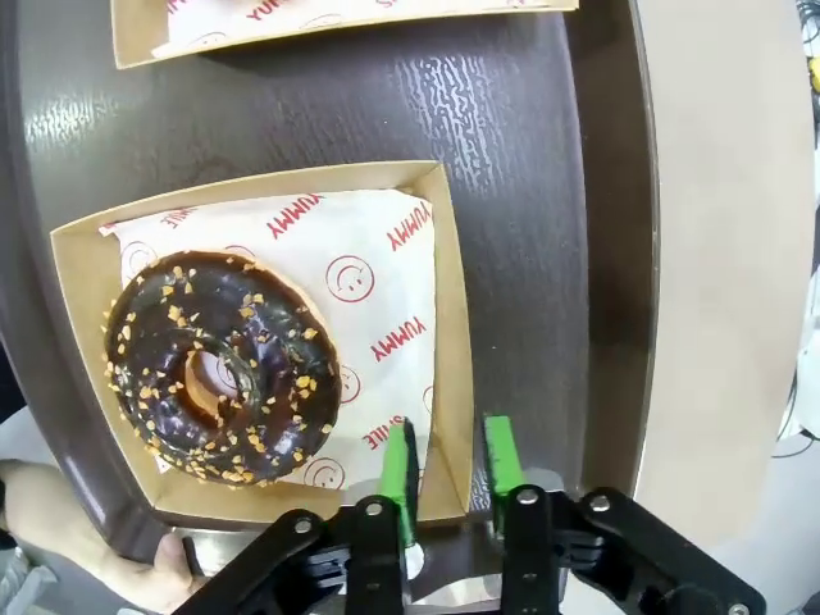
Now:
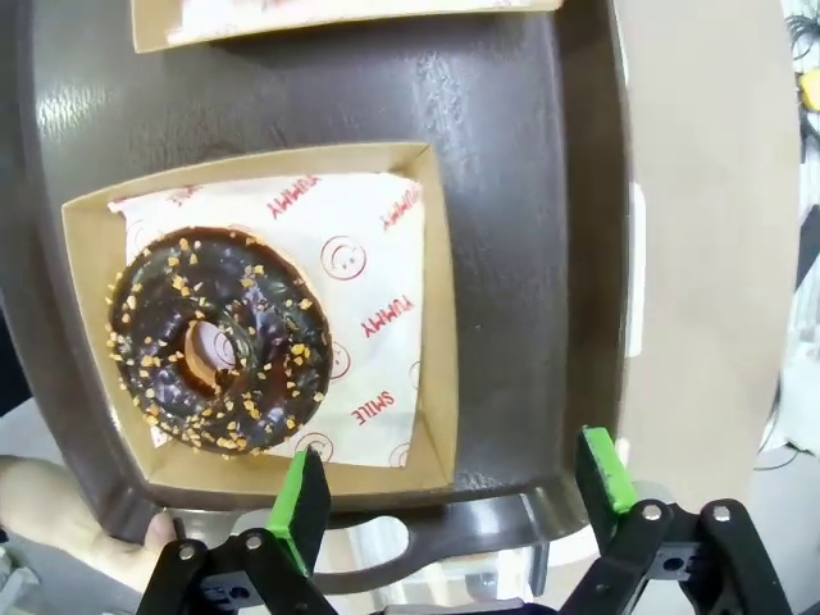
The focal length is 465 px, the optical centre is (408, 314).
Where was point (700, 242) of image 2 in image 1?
[716, 234]
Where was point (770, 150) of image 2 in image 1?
[785, 137]
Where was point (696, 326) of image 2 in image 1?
[713, 319]
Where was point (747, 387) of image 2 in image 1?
[764, 379]
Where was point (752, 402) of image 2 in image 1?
[769, 394]
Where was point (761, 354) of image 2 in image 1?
[778, 345]
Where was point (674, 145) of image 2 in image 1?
[688, 135]
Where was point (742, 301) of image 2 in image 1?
[759, 293]
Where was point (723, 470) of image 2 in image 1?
[740, 462]
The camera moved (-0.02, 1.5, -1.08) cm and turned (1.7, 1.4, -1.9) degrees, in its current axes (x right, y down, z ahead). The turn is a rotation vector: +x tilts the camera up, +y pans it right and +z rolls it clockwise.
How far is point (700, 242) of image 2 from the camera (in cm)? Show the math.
In image 1: (716, 234)
Lens distortion: too large to triangulate
Estimated depth ≈ 39.6 cm
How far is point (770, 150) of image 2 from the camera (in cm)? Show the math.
In image 1: (785, 137)
Lens distortion: too large to triangulate
Estimated depth ≈ 36.2 cm
